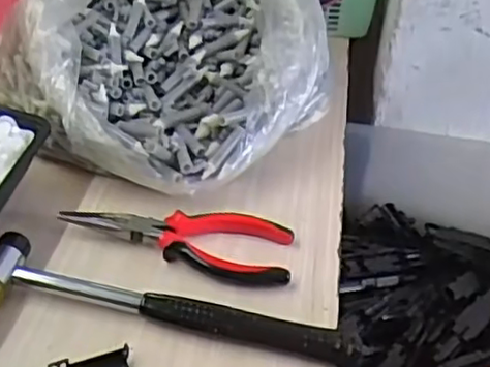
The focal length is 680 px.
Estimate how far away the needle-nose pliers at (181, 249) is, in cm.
46.5
